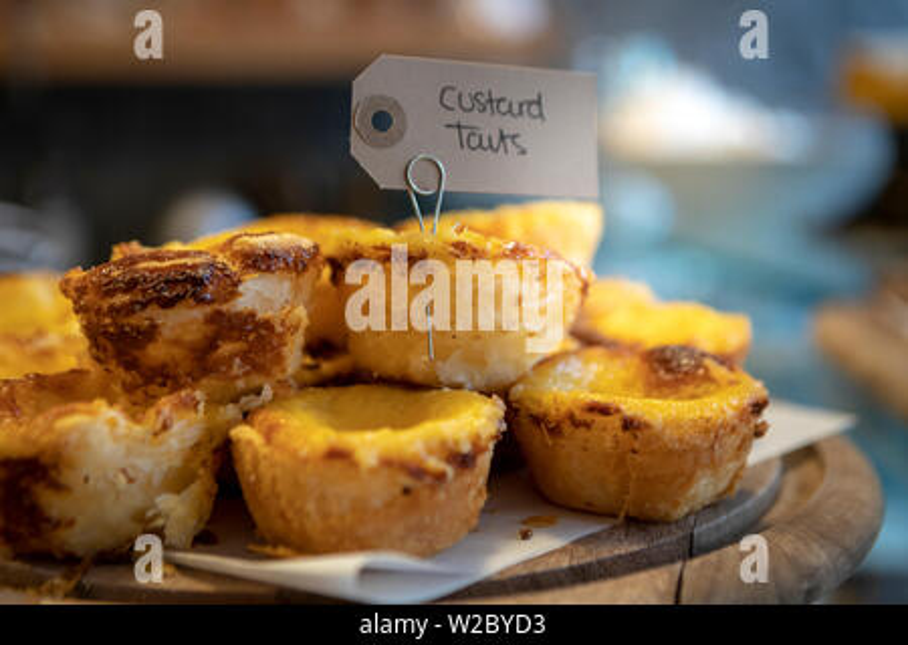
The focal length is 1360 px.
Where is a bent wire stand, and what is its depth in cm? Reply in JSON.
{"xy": [420, 218], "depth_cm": 40.6}
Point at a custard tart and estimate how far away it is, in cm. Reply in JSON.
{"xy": [368, 466], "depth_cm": 35.5}
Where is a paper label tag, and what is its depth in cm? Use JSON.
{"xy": [477, 125], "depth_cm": 41.3}
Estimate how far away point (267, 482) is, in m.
0.370
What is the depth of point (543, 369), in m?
0.425
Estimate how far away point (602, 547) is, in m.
0.391
